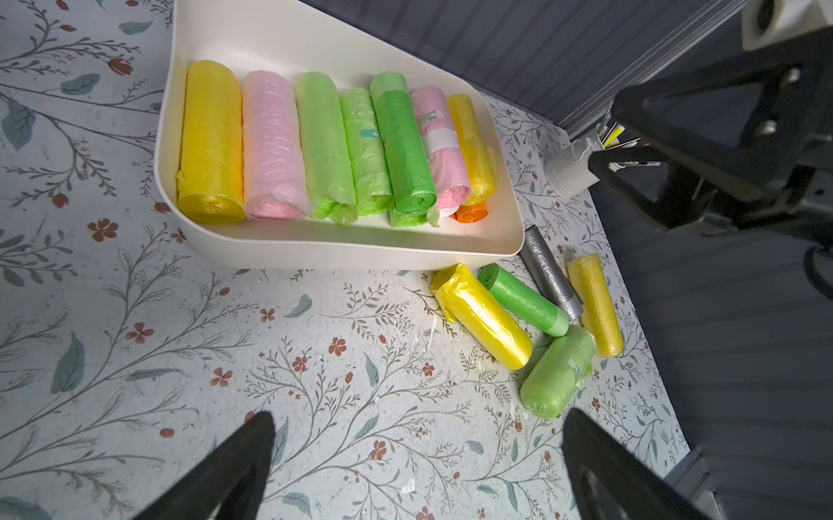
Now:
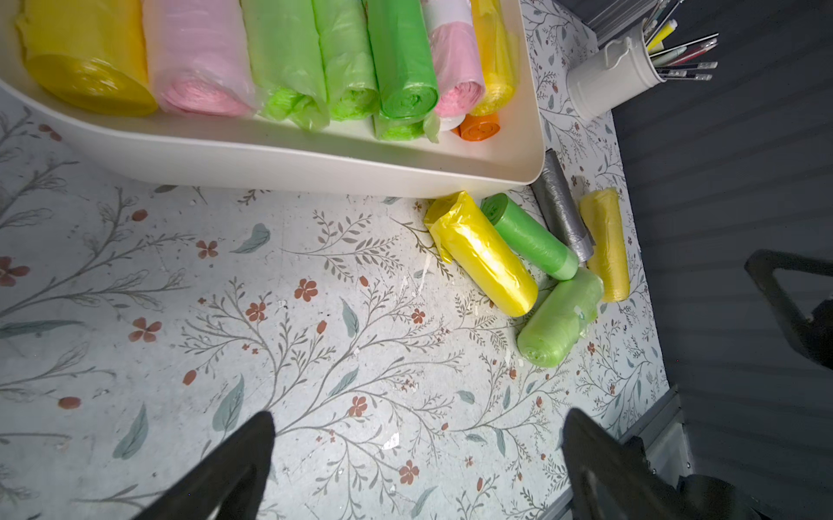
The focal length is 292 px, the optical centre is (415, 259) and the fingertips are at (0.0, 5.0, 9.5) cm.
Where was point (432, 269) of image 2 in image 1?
[438, 328]
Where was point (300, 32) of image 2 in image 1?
[340, 163]
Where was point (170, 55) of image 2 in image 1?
[260, 187]
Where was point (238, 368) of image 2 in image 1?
[285, 410]
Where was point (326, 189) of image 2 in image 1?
[353, 266]
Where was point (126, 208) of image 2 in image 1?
[216, 286]
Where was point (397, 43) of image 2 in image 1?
[406, 166]
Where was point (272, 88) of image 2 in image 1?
[320, 199]
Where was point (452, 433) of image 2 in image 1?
[464, 482]
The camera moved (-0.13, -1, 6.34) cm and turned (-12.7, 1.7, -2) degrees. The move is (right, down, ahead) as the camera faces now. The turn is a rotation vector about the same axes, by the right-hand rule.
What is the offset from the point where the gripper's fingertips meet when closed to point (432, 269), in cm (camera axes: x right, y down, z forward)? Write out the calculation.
In image 1: (438, 328)
Lens distortion: small
With the camera's turn undone = (438, 328) rotated by (12.7, -1.7, 2) degrees = (428, 263)
Parallax in y = 263 − 269 = -6 px, too small to triangulate
Depth ≈ 29.2 cm
Right of the camera = (x − centre x) × depth / focal length = (432 − 415) × 29.2 / 292 = 1.7 cm
Down from the camera = (y − centre y) × depth / focal length = (269 − 259) × 29.2 / 292 = 1.0 cm
From the fingertips = (right, down, depth) − fingertips = (1.7, 1.0, 29.2) − (0.0, 5.0, 9.5) = (1.7, -4.0, 19.7) cm
Would closing now pinch that exact spot? no
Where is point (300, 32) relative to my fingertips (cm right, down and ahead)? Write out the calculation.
In image 1: (340, 163)
Lens distortion: small, but non-square pixels can throw off triangulation
Depth ≈ 19.5 cm
Right of the camera ≈ -7.7 cm
Down from the camera ≈ -14.2 cm
From the fingertips = (right, down, depth) − fingertips = (-7.7, -14.2, 19.5) − (0.0, 5.0, 9.5) = (-7.7, -19.2, 10.0) cm
Would closing now pinch that exact spot? no
